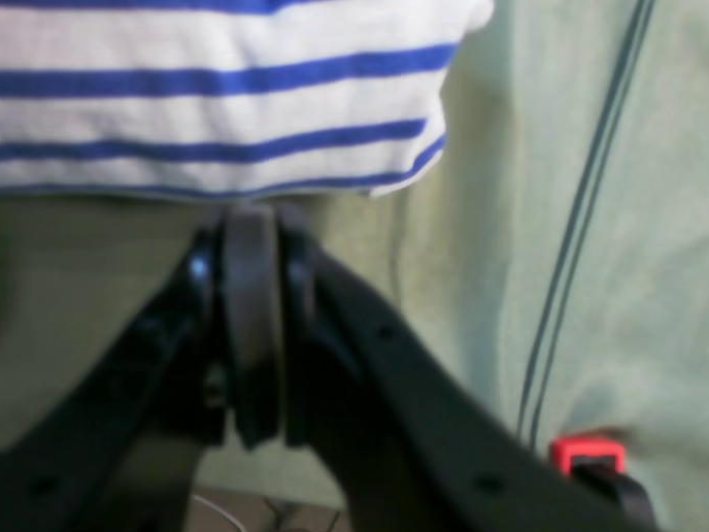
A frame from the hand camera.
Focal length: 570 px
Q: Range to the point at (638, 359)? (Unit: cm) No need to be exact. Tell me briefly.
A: It's roughly 25 centimeters from the lens.
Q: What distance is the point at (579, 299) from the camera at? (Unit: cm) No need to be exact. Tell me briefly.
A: It's roughly 24 centimeters from the lens.
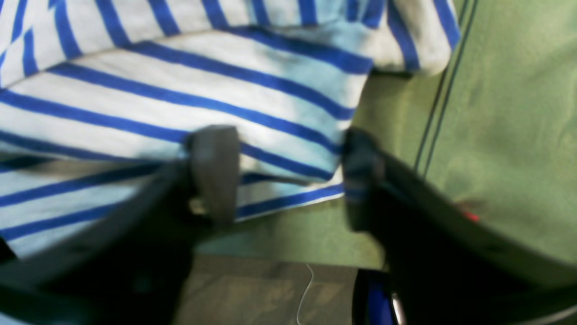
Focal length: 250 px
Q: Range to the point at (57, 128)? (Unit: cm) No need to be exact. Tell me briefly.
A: It's roughly 10 centimeters from the lens.
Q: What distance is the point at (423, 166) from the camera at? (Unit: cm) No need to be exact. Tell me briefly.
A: It's roughly 15 centimeters from the lens.
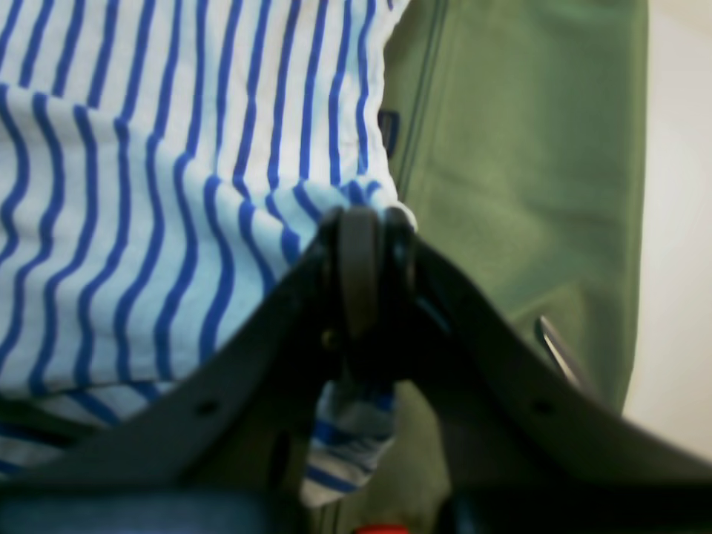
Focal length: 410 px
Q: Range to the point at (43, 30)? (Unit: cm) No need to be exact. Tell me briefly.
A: It's roughly 19 centimeters from the lens.
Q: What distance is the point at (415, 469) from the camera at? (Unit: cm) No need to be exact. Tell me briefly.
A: It's roughly 22 centimeters from the lens.
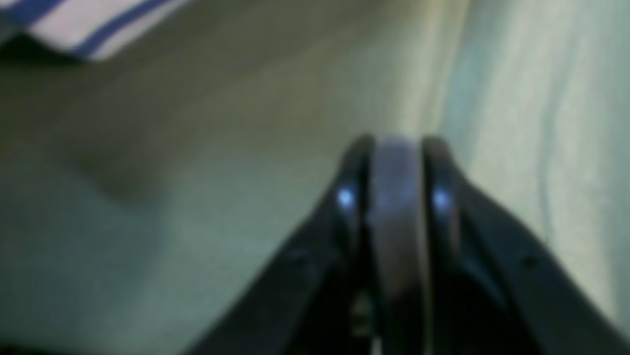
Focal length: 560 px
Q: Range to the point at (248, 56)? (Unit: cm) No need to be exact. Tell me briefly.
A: It's roughly 19 centimeters from the lens.
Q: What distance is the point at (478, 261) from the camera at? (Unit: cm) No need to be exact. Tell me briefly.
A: It's roughly 8 centimeters from the lens.
